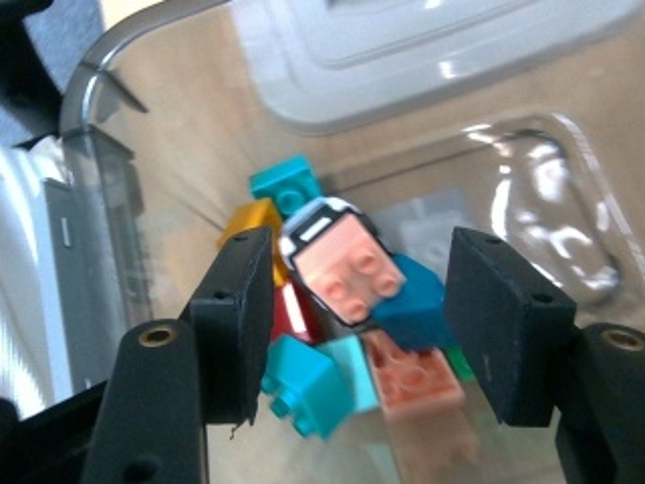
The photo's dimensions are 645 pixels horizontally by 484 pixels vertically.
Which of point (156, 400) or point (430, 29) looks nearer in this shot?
point (156, 400)

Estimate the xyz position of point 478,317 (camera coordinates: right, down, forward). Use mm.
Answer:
(32, 15, 89)

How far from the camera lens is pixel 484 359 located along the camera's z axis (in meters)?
0.086

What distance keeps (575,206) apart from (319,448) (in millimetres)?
185

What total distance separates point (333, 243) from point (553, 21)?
0.204 m

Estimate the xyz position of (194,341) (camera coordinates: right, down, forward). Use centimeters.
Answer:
(-2.0, 1.6, 6.8)

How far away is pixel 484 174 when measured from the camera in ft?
0.800

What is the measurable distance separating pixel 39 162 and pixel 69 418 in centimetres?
31.7

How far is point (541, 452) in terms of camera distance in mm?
210

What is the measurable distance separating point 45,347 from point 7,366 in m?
0.020

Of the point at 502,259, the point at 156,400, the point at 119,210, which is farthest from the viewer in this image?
the point at 119,210

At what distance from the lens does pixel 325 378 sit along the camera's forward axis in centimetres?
17.1

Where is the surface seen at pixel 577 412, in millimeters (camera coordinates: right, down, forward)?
(39, 26, 67)

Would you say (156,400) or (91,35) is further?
(91,35)

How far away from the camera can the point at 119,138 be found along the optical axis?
0.462 feet

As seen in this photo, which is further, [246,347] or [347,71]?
[347,71]

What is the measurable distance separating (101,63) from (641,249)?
0.259 m

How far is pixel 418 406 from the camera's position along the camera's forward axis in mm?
172

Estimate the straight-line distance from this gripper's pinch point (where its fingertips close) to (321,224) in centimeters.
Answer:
7.8

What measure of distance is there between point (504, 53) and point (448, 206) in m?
0.100

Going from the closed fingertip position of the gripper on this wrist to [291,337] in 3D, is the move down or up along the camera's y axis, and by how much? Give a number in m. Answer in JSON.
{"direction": "down", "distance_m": 0.035}

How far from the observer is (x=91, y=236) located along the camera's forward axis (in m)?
0.133

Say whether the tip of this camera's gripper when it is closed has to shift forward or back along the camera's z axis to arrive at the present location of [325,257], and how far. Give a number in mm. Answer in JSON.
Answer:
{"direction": "forward", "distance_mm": 64}

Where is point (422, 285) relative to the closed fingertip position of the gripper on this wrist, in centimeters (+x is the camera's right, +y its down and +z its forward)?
(3.4, 1.2, 7.0)

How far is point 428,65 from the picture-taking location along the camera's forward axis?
25.8cm

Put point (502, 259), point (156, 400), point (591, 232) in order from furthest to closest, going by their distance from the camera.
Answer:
point (591, 232) > point (502, 259) > point (156, 400)

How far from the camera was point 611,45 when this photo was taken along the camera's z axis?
25.6 cm
